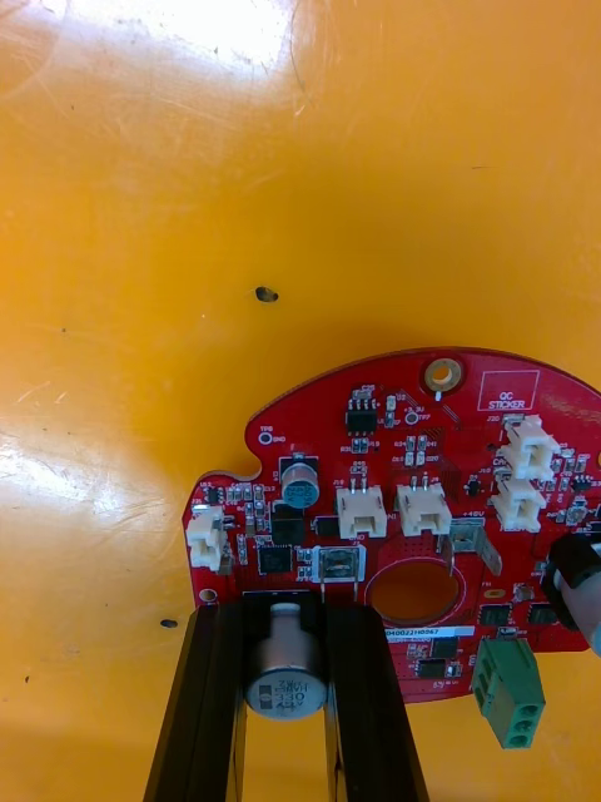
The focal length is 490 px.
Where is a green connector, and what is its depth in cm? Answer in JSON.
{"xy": [506, 683], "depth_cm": 9.6}
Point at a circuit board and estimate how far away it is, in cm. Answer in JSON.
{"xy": [451, 499], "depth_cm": 8.8}
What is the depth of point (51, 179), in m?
0.080
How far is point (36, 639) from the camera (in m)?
0.121
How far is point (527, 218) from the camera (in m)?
0.084
